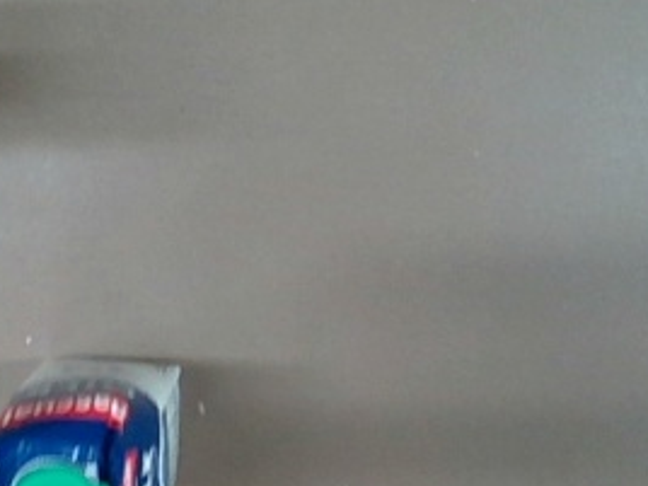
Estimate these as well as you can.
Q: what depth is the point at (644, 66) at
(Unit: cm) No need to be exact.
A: around 53 cm
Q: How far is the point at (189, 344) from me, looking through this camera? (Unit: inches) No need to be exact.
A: around 20 in
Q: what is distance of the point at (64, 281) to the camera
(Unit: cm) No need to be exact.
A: around 50 cm
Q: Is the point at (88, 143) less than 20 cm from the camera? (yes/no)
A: no
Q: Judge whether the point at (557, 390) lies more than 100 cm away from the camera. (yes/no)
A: no
